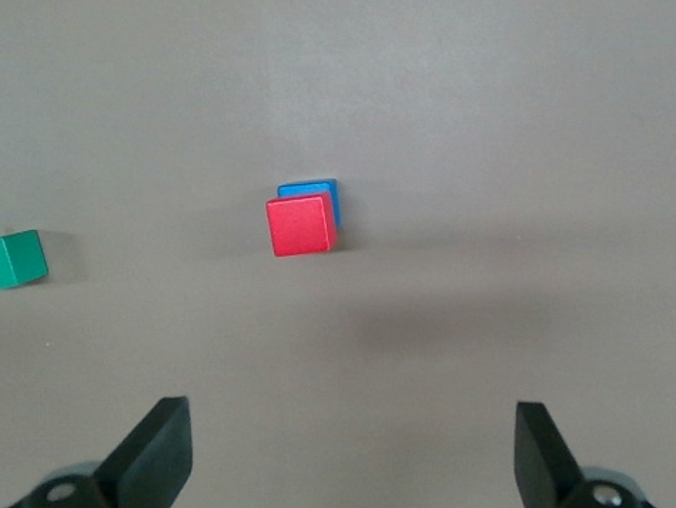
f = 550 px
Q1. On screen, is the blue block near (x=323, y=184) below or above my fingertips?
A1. above

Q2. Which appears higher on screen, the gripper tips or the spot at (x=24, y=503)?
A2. the gripper tips

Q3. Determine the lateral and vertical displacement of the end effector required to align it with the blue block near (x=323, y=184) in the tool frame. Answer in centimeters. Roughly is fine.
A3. left: 5 cm; up: 4 cm

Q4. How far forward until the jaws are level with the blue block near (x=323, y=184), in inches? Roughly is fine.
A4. 14 in

